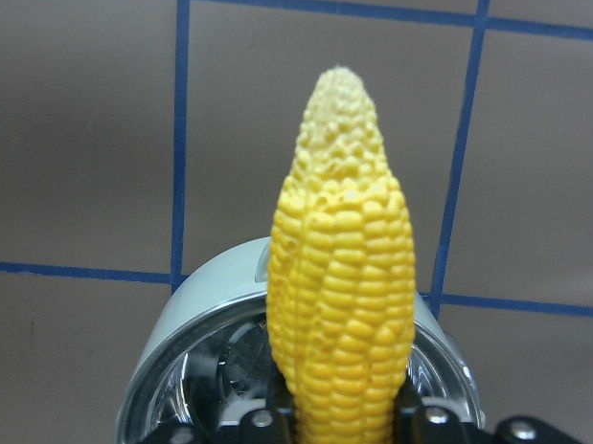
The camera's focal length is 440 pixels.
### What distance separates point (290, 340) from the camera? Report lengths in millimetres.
123

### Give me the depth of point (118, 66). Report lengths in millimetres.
357

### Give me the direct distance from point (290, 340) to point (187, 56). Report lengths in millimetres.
300

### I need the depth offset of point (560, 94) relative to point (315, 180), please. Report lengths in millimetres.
259

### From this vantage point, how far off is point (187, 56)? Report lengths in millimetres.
357

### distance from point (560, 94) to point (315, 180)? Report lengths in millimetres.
355

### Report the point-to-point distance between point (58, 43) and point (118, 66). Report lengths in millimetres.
48

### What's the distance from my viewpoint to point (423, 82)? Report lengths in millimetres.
369

